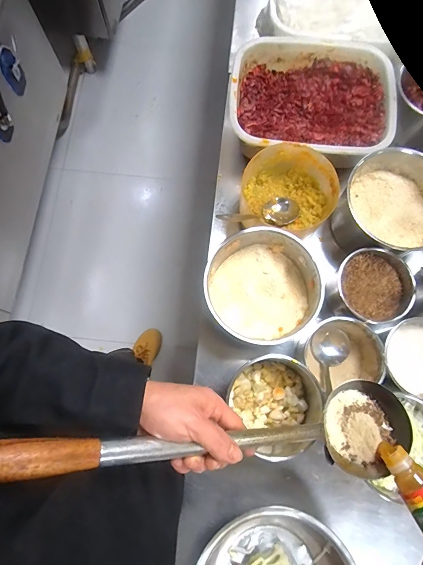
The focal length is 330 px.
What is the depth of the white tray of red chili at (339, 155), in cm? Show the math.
Edge pixels: (228, 103), (397, 102)
Real size ~ 35.5 cm
Apparent size = sqrt((397 - 228)**2 + (103 - 102)**2) = 169 px
Depth = focal length * real size / apparent size = 330 * 35.5 / 169 = 69.3 cm
